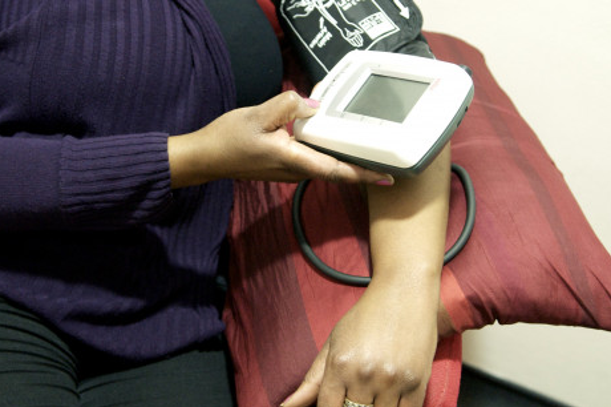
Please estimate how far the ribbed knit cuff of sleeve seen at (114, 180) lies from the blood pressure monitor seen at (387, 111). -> About 21.6 centimetres, straight-line.
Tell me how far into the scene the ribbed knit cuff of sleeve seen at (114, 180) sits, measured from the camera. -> Close to 49.8 centimetres.
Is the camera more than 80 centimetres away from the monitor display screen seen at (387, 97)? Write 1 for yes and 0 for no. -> 0
